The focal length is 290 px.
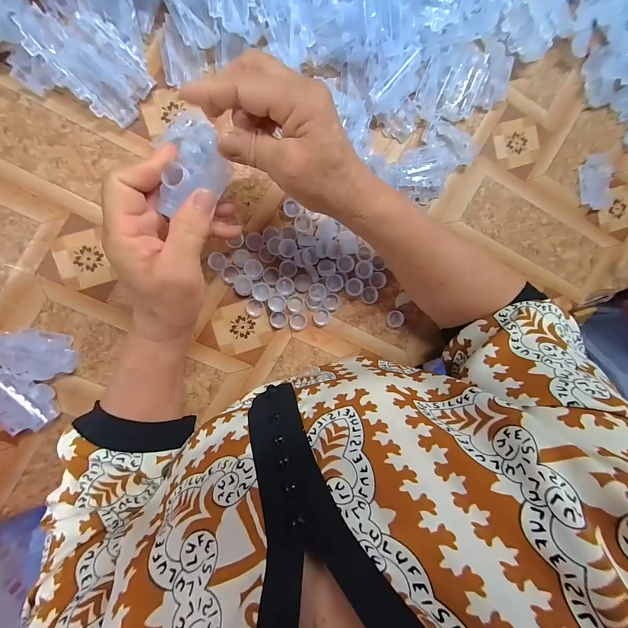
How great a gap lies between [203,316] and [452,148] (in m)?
0.36

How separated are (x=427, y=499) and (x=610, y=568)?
79 mm

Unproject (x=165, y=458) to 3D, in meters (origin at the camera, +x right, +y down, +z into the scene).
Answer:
(-0.139, 0.135, 0.272)

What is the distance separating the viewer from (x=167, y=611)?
0.540ft

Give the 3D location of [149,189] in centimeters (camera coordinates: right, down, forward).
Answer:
(-11.3, -8.6, 20.1)

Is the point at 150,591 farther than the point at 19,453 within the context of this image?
No

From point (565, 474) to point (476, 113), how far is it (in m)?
0.40

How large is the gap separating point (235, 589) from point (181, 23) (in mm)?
471

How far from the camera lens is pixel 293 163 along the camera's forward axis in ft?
0.63

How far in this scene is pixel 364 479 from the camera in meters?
0.19

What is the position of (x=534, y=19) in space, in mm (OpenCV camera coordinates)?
(258, -343, 339)

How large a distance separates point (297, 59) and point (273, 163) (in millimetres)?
174

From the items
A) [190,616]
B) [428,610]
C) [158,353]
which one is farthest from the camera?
[158,353]

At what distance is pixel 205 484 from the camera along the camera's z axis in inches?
8.15

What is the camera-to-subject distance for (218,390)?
0.34m

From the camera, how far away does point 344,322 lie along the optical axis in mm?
358

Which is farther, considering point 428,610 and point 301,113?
point 301,113

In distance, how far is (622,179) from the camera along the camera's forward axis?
408mm

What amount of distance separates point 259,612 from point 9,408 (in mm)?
311

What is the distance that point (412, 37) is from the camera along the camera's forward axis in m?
0.31

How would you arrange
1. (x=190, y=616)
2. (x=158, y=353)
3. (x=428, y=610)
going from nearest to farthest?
(x=428, y=610), (x=190, y=616), (x=158, y=353)

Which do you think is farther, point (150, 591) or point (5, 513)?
point (5, 513)

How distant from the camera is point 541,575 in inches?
5.67
